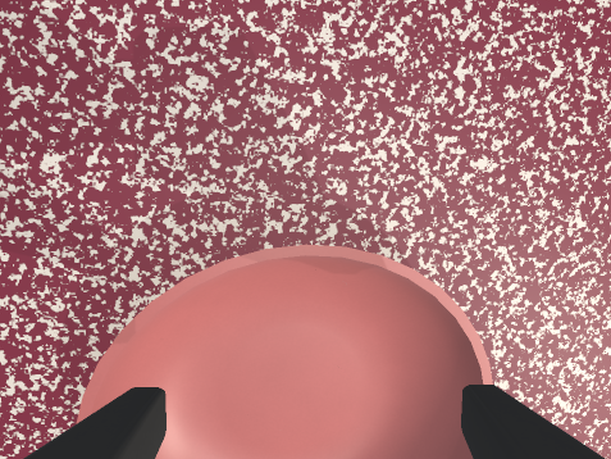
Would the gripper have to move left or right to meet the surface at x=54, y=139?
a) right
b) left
b
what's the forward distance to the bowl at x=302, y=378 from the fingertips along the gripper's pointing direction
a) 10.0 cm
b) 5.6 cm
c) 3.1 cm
b
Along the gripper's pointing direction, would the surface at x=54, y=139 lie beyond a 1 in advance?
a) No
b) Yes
b
